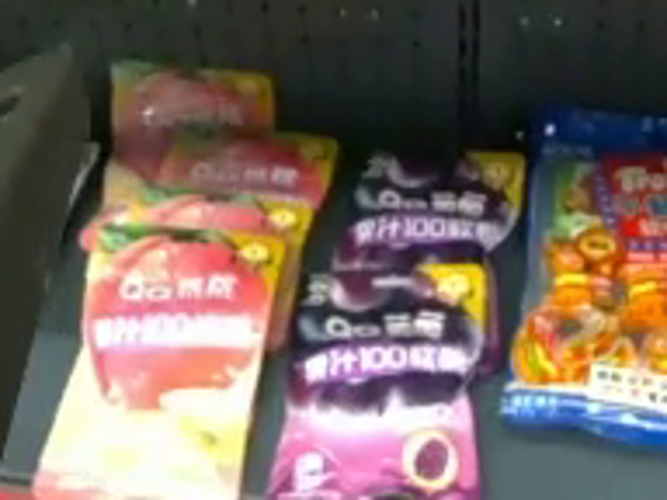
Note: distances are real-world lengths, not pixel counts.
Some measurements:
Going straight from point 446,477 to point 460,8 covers 290 mm.
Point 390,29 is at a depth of 718 mm.
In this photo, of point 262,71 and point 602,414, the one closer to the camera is point 602,414.
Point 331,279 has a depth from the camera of 687 mm.
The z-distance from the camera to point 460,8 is 697 mm.
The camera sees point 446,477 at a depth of 591 mm.
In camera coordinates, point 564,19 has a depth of 688 mm.
